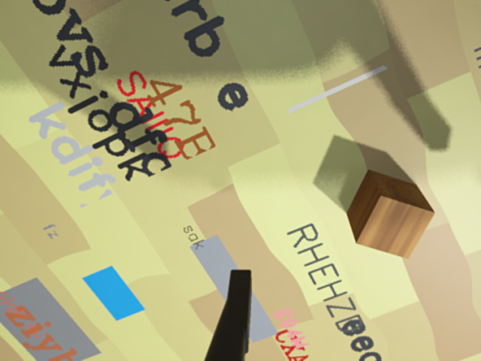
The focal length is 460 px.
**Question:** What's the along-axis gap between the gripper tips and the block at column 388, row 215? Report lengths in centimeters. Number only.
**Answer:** 2.1

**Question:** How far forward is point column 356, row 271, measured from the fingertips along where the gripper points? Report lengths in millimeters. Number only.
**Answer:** 42

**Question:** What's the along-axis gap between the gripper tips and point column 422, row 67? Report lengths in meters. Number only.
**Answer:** 0.041

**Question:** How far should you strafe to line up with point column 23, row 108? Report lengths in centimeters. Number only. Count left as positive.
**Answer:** +12.9

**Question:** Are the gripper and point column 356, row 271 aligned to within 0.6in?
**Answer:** Nope.

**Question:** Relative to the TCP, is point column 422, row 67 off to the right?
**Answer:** Yep.

